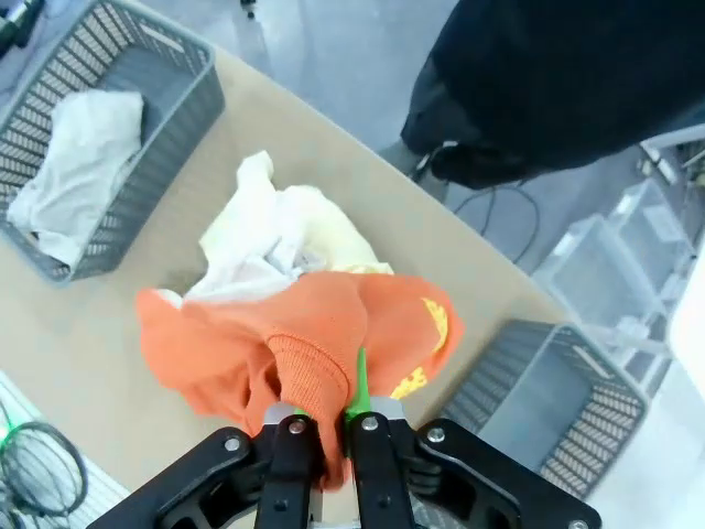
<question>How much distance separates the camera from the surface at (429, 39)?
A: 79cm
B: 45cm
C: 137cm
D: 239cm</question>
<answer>C</answer>
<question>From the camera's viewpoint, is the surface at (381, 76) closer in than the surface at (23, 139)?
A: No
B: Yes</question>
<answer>A</answer>
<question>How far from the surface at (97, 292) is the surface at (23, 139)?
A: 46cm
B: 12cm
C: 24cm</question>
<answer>C</answer>
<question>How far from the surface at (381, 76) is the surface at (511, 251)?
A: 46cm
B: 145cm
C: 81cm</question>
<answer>C</answer>
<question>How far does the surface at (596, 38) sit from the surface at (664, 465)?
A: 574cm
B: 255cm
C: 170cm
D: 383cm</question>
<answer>C</answer>
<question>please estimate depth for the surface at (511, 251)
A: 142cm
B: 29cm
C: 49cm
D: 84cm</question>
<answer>A</answer>
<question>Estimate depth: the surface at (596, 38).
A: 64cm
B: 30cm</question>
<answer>B</answer>
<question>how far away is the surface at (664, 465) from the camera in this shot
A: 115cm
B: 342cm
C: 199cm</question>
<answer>A</answer>
